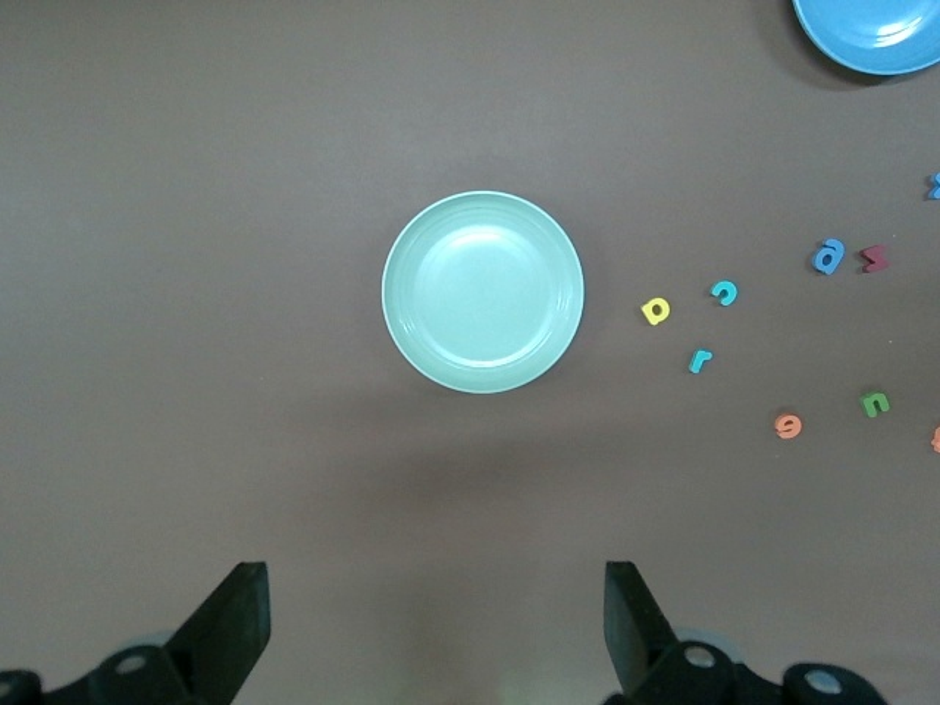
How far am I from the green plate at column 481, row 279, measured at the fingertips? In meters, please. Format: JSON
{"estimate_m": 0.432}

